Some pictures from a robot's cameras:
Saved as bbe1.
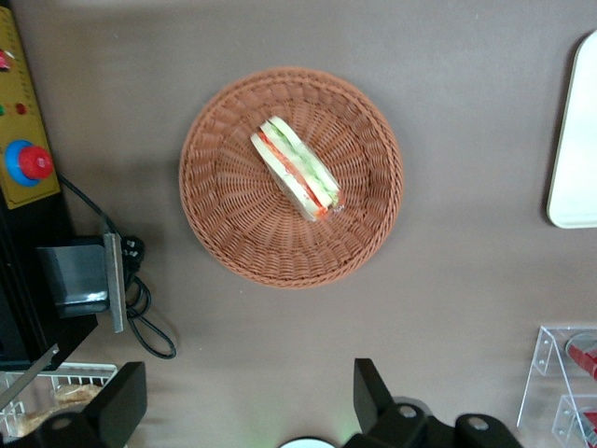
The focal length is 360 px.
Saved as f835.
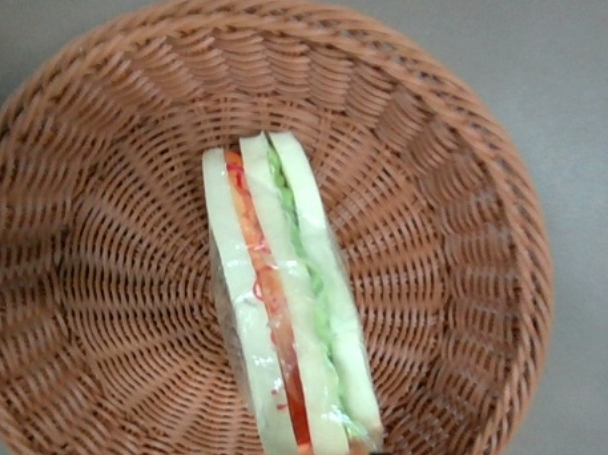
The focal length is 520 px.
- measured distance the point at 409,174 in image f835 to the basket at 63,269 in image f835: 19.8 centimetres.
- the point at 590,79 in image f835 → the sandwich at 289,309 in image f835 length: 20.6 centimetres.
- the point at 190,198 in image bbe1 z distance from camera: 48.1 centimetres.
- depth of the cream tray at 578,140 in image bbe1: 49.5 centimetres.
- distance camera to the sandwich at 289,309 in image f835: 19.8 centimetres.
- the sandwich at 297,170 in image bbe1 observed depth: 42.6 centimetres.
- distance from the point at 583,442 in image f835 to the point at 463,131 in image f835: 22.1 centimetres.
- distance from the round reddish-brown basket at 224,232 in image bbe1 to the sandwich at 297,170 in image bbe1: 16.3 centimetres.
